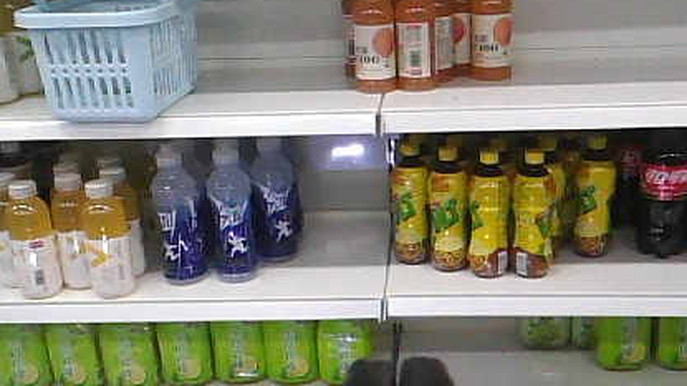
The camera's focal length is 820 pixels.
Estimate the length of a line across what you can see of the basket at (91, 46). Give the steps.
Physical size: about 25.3 cm
Endpoints: (33, 46), (196, 46)
Apparent size = 196 - 33 = 163 px
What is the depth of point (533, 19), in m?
1.453
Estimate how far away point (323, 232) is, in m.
1.525
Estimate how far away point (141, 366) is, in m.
1.490
